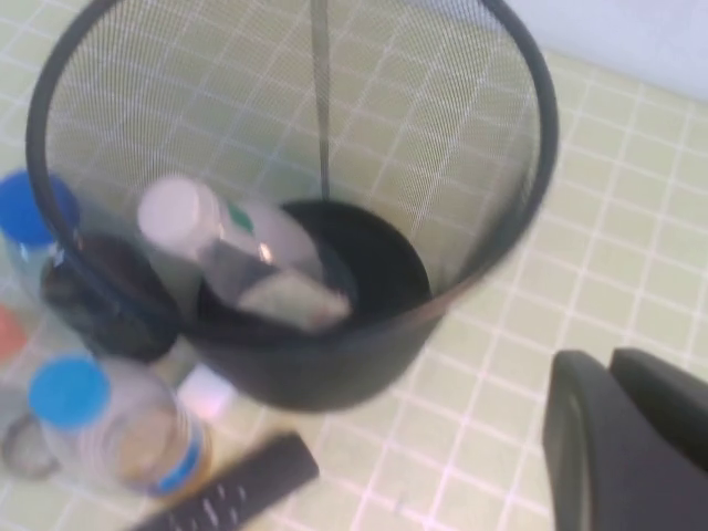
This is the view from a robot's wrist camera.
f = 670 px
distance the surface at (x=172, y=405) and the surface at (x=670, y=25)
49.0 centimetres

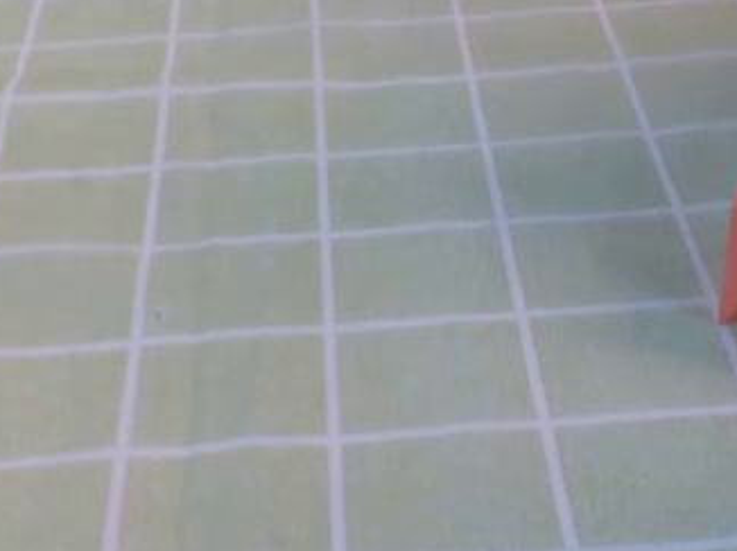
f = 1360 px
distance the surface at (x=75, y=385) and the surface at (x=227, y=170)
9.4 centimetres

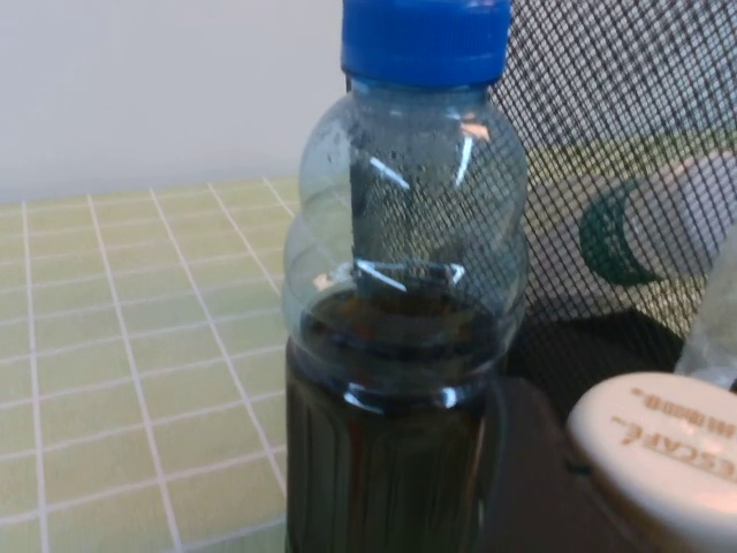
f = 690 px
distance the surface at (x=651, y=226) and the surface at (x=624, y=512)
17.9 centimetres

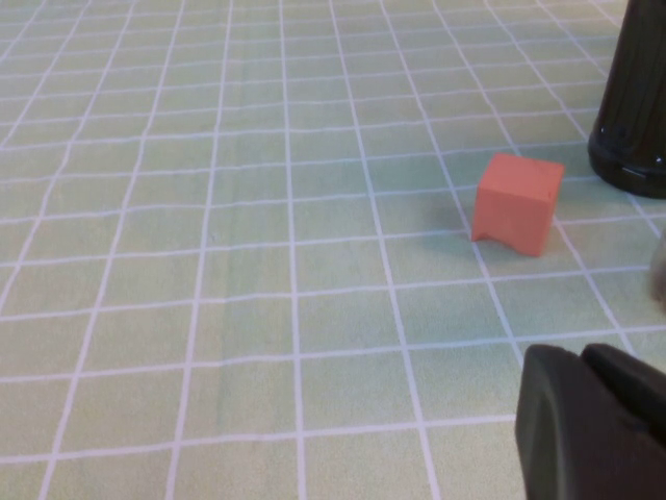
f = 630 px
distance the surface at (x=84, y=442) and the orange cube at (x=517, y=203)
22.0 centimetres

